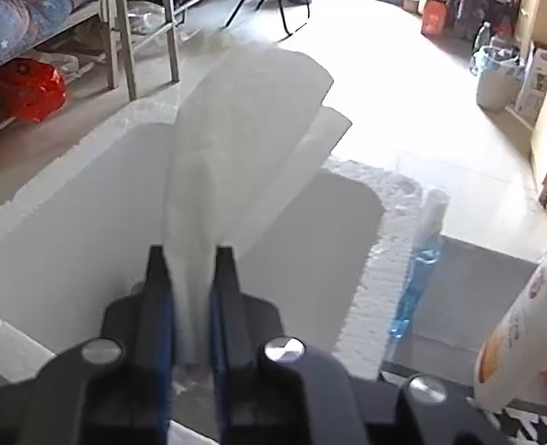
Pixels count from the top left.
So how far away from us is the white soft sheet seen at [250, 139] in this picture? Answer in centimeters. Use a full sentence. Looking through the camera, the white soft sheet seen at [250, 139] is about 11.7 centimeters away.
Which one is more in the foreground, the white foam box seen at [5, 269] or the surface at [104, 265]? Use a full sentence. In this photo, of the white foam box seen at [5, 269] and the surface at [104, 265], the one closer to the camera is the white foam box seen at [5, 269].
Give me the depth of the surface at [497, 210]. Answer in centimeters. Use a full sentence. From where the picture was taken, the surface at [497, 210] is about 170.0 centimeters away.
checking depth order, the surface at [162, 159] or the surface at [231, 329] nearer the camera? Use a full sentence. Looking at the surface at [162, 159] and the surface at [231, 329], the camera sits closer to the surface at [231, 329].
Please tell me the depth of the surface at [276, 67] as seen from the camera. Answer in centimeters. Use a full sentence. From the viewpoint of this photo, the surface at [276, 67] is 12.8 centimeters away.
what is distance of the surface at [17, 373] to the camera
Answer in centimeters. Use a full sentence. The camera is separated from the surface at [17, 373] by 13.2 centimeters.
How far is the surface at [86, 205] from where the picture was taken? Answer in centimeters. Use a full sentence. The estimated depth of the surface at [86, 205] from the camera is 22.4 centimeters.
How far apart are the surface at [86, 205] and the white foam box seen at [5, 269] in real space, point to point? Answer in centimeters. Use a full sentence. The surface at [86, 205] and the white foam box seen at [5, 269] sit about 5.8 centimeters from each other.
